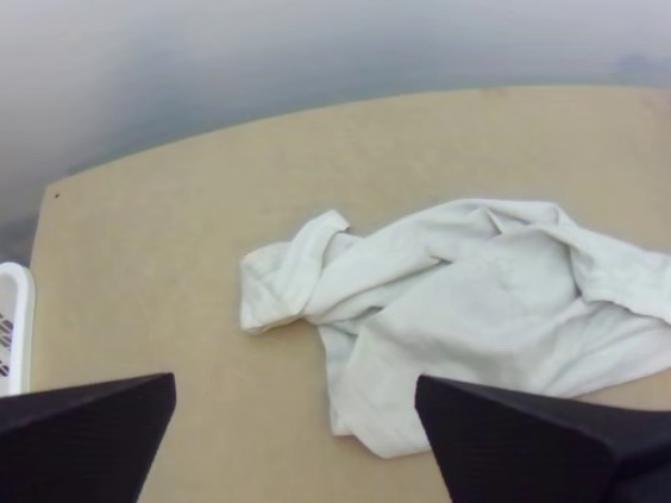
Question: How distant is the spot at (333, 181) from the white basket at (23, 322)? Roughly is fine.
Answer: 35 centimeters

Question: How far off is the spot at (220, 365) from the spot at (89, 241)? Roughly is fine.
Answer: 21 centimeters

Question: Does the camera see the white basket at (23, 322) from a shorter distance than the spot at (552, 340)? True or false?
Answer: false

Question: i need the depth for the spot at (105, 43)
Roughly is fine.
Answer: 42 centimeters

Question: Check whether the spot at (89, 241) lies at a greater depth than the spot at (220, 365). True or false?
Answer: true

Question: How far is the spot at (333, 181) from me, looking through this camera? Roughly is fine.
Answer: 41 centimeters

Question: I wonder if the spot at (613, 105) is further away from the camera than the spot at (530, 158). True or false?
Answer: true

